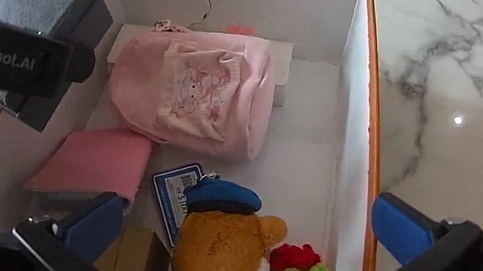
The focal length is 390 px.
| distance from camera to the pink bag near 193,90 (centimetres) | 27 |
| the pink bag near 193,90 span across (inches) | 3 |
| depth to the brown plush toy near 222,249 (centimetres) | 20 |
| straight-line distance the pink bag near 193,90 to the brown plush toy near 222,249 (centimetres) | 12 |
